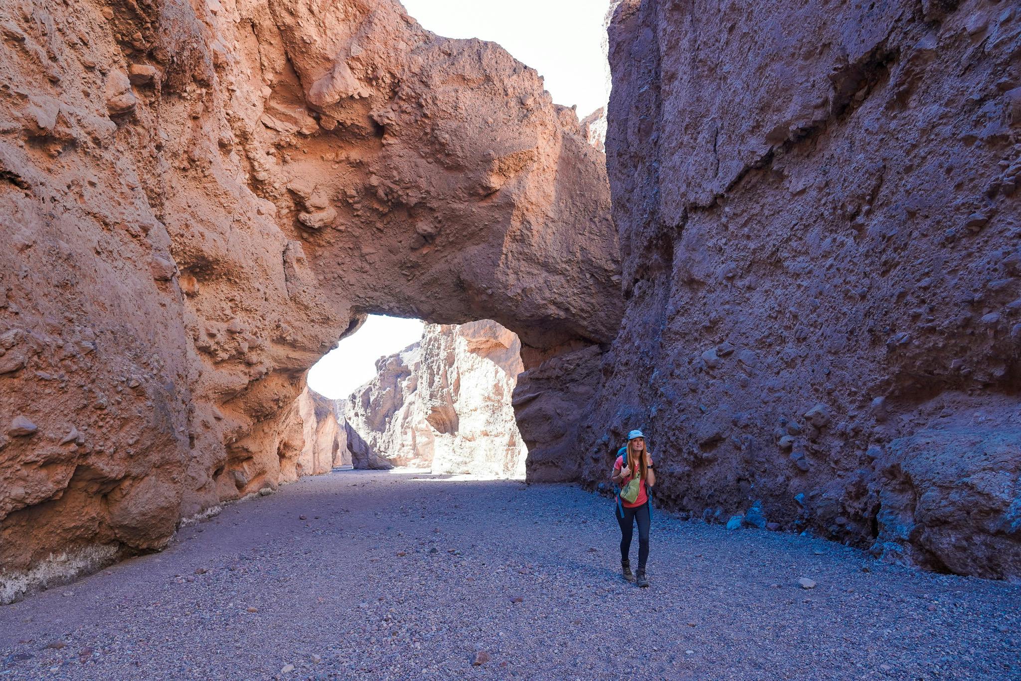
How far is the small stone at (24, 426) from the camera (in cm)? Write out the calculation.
Edge pixels: (8, 429), (37, 429)
Physical size ≈ 17.6 cm
Apparent size = 37 - 8 = 29 px
Focal length ≈ 580 px
Depth = focal length * physical size / apparent size = 580 * 17.6 / 29 = 352.0 cm
